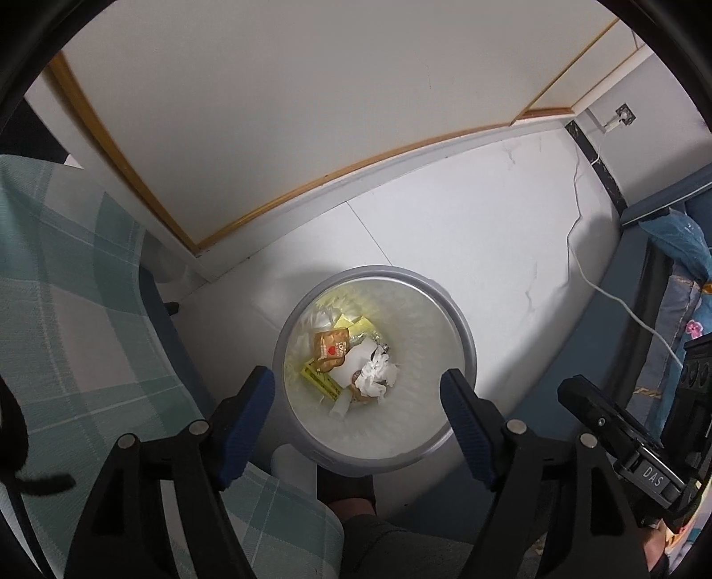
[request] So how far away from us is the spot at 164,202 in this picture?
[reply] around 0.213 meters
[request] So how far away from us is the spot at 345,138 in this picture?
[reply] around 0.315 meters
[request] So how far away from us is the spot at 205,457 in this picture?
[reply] around 0.063 meters
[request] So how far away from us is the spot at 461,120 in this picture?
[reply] around 0.416 meters
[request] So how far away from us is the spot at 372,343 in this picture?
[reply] around 0.430 meters
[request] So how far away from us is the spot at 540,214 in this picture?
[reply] around 0.618 meters
